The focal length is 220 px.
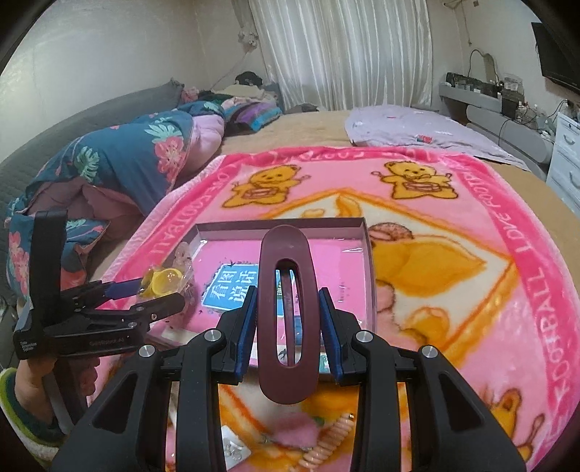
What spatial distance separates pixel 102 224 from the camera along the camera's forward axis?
449 mm

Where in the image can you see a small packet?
[236, 450]

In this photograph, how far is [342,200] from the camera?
17.19 inches

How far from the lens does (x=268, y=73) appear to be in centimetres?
216.9

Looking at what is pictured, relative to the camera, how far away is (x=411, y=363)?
0.06 m

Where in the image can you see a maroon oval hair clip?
(286, 320)

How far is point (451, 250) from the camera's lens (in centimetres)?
27.5

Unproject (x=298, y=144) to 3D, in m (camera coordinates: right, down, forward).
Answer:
(0.044, -0.372, 0.827)

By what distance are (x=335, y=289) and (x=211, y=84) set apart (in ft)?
9.67

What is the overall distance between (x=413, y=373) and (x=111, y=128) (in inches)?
30.03

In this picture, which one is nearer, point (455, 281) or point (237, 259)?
point (455, 281)

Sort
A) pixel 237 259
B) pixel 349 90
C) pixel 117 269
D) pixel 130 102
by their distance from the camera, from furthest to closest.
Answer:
pixel 349 90 → pixel 130 102 → pixel 117 269 → pixel 237 259

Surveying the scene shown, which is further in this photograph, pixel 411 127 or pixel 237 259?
pixel 411 127

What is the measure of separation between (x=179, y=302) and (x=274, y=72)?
9.322 ft

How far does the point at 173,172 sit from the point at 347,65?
242.4cm

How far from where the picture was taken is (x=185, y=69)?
1770mm

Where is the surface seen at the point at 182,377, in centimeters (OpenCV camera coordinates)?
(-3.2, 4.3, 5.3)

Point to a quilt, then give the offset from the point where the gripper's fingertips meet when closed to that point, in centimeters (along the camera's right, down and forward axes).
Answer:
(109, 171), offset (-44.7, -20.4, 27.4)

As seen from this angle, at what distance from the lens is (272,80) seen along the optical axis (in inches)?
86.93

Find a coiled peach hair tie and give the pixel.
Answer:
(328, 439)

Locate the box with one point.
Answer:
(363, 232)

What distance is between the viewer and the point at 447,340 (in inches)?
7.11
